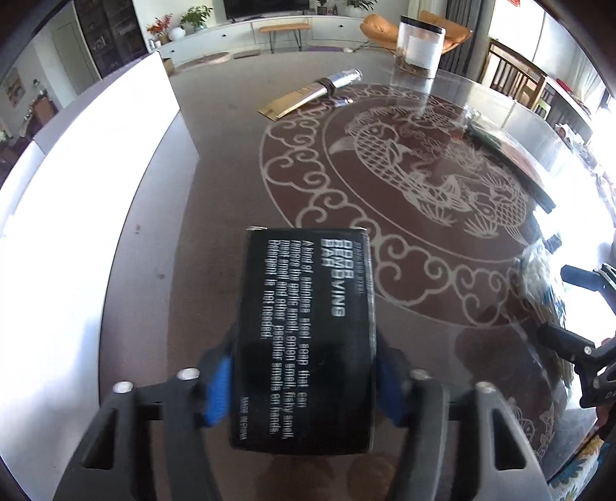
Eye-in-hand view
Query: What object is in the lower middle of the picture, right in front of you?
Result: a black box with white text
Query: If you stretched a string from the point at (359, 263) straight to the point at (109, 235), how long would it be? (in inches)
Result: 7.8 inches.
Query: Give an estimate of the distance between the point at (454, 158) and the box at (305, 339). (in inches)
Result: 8.6 inches.
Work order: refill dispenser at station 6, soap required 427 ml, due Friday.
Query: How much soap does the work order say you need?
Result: 427 ml
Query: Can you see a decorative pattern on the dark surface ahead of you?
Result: Yes, the dark surface has a pale, ornate design on it.
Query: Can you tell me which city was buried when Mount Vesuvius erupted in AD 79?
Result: Pompeii was buried by the eruption, along with nearby towns such as Herculaneum.
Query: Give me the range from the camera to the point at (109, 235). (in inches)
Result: 6.0 inches.
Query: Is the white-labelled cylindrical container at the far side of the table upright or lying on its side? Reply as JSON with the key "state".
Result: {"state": "upright"}
